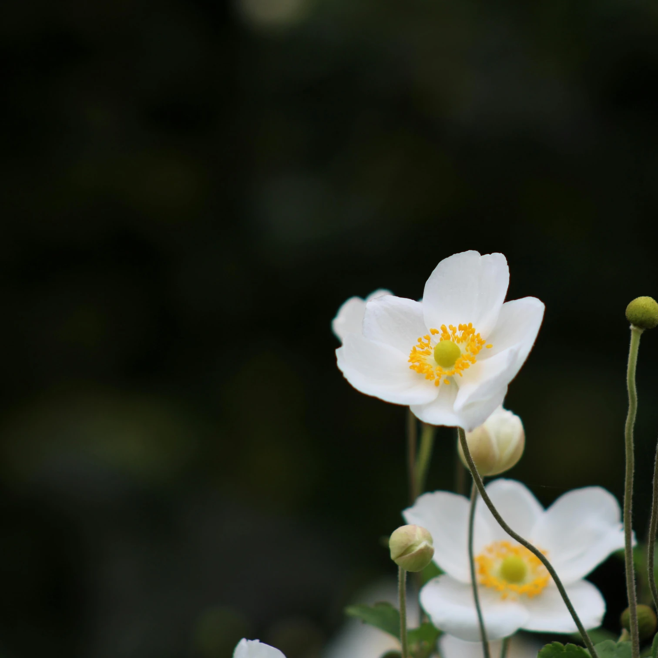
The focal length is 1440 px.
**Question:** In this picture, how far from the camera is the white anemone flower at (515, 563)?
(a) 471mm
(b) 782mm
**Answer:** a

**Question:** In this picture, how far from the camera is the white petal at (463, 615)?
(a) 1905mm
(b) 909mm
(c) 207mm
(d) 434mm
**Answer:** d

**Question:** In this picture, how far from the camera is the flower bud at (495, 443)?
(a) 432mm
(b) 111mm
(c) 57mm
(d) 220mm
**Answer:** a

**Question:** In this picture, how far from the camera is the thin stalk at (628, 490)?
(a) 389mm
(b) 616mm
(c) 1544mm
(d) 975mm
**Answer:** a

**Question:** Estimate the real-world distance between the white anemone flower at (515, 563) and the thin stalk at (628, 490).
(a) 135mm
(b) 94mm
(c) 196mm
**Answer:** b

**Question:** how wide the white anemone flower at (515, 563) is?
(a) 21mm
(b) 67mm
(c) 12mm
(d) 37mm
**Answer:** b

